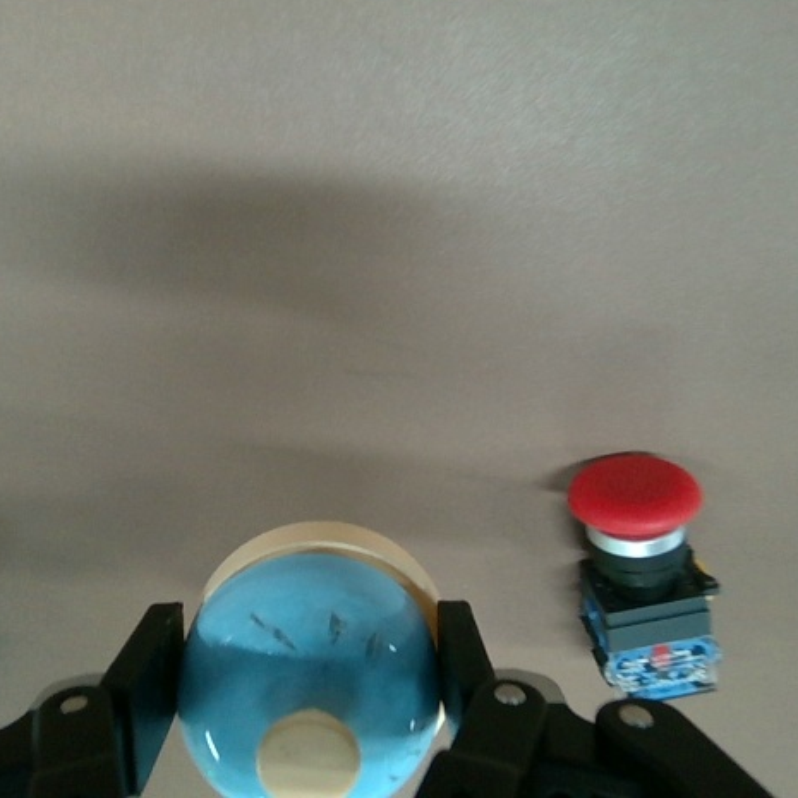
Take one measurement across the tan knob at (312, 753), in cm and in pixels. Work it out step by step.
Actual span ≈ 1.9 cm
Edges: (258, 753), (359, 753)
Span in pixels = 359 − 258 = 101 px
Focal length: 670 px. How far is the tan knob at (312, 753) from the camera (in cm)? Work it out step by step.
Distance = focal length × actual span / span in pixels = 670 × 1.9 / 101 = 12.6 cm
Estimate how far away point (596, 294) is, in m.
0.199
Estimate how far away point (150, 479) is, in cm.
22.4
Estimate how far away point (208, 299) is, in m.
0.203
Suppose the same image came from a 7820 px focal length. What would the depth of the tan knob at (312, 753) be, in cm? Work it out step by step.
Distance = focal length × actual span / span in pixels = 7820 × 1.9 / 101 = 147.1 cm
